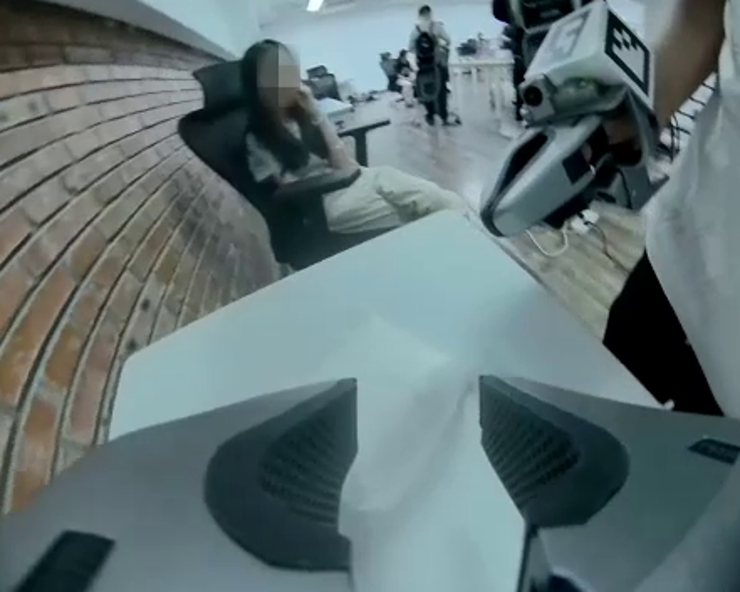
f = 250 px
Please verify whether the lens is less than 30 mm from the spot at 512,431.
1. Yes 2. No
2
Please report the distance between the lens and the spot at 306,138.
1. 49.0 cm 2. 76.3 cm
2
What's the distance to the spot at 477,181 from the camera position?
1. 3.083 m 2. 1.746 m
2
